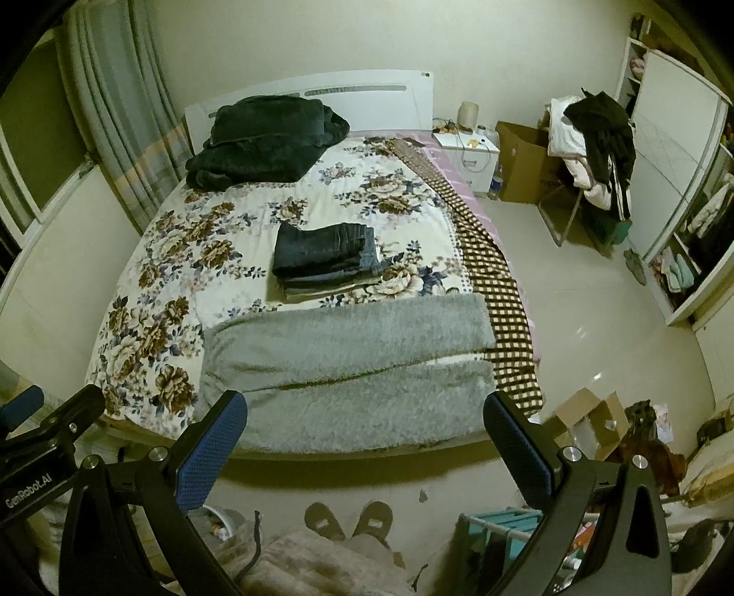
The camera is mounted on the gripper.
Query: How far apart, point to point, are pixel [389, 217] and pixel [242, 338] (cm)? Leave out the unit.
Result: 76.7
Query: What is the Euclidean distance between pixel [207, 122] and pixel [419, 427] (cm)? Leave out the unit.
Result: 241.4
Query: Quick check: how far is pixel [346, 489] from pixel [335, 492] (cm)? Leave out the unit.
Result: 5.0
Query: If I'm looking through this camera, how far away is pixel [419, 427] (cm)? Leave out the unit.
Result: 72.6
